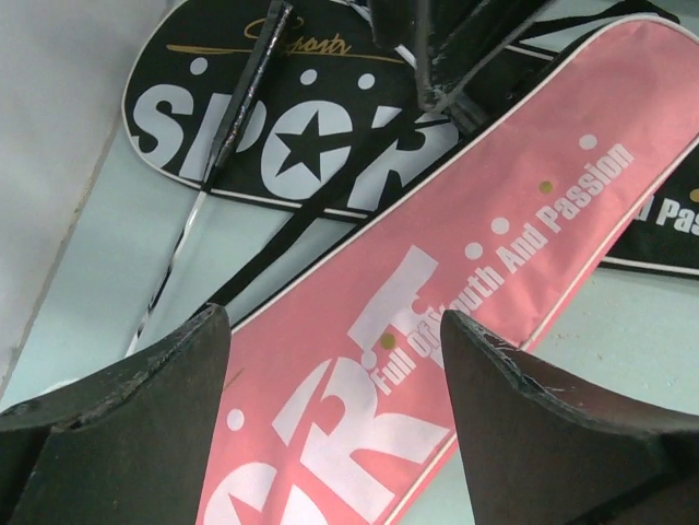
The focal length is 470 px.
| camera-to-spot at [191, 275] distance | 18.2 inches |
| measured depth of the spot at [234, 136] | 18.3 inches |
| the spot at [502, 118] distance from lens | 13.4 inches |
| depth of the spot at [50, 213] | 20.7 inches |
